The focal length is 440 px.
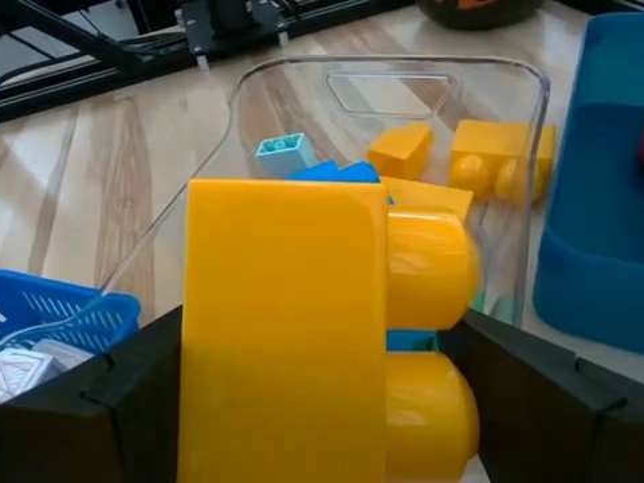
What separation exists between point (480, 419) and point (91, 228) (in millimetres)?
350

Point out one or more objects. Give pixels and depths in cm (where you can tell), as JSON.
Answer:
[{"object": "yellow brick", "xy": [317, 322], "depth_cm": 7.5}, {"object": "clear bin", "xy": [393, 93]}]

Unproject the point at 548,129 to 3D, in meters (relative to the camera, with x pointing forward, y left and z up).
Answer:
(0.319, -0.158, 0.079)

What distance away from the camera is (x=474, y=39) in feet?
1.634

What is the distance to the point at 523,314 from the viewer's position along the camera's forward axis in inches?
9.90

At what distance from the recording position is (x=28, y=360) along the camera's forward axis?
0.193 meters

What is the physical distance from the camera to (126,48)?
21.43 inches

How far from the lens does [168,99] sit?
1.656ft

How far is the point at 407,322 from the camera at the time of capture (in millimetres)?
86

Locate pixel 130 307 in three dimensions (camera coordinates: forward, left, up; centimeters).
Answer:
(21.2, 9.7, -3.4)

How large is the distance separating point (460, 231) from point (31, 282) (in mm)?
246

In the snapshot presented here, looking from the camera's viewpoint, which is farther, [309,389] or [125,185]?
[125,185]

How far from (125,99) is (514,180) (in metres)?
0.458

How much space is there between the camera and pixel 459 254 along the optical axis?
8.4 centimetres

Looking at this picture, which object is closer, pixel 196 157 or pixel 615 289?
pixel 615 289

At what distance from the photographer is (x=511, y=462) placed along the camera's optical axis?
7.9cm

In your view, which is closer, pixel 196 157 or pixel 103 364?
pixel 103 364

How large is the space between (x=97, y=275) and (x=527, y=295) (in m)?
0.291
